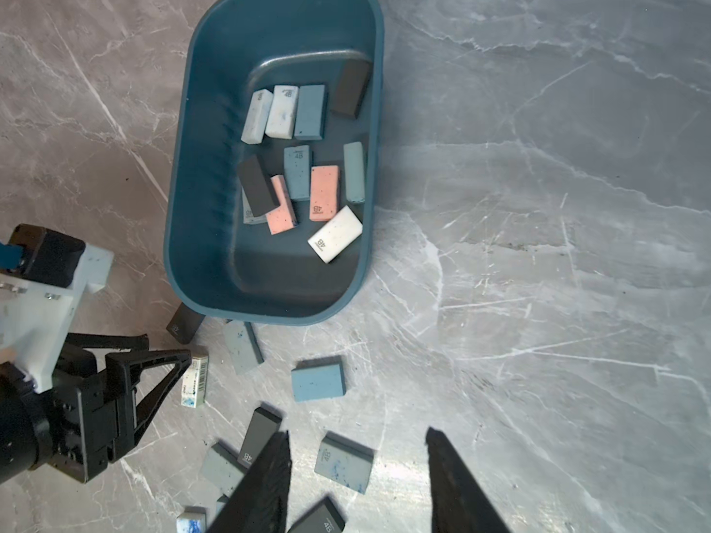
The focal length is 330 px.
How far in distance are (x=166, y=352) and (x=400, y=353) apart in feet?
0.635

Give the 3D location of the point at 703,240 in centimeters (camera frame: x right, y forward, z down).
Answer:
(24.3, 22.4, -1.7)

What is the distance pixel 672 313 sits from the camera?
0.225m

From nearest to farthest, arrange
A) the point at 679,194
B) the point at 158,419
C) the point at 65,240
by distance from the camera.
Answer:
1. the point at 65,240
2. the point at 679,194
3. the point at 158,419

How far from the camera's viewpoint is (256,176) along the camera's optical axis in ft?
0.912

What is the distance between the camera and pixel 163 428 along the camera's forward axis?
319 mm

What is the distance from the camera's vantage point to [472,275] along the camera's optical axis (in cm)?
26.0

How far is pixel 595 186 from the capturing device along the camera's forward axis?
244 mm

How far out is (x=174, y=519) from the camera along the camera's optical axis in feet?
1.010

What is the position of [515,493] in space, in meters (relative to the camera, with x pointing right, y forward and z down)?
(0.118, 0.240, 0.155)

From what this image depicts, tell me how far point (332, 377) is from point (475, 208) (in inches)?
6.90

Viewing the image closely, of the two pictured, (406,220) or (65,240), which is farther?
(406,220)

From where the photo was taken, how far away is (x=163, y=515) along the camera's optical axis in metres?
0.310

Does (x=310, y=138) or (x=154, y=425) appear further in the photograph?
(x=154, y=425)

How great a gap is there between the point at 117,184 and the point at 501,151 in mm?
393

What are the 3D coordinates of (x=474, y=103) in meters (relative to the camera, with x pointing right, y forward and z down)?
(0.100, 0.272, -0.128)

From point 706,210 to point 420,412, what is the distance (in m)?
0.245

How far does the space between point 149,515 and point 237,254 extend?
0.248 meters

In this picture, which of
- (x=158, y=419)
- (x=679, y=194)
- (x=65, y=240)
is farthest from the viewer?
(x=158, y=419)

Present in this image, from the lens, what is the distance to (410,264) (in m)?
0.274

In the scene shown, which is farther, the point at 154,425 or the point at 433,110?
the point at 154,425

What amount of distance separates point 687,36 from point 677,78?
0.031 metres

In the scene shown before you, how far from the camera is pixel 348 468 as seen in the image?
0.262 meters
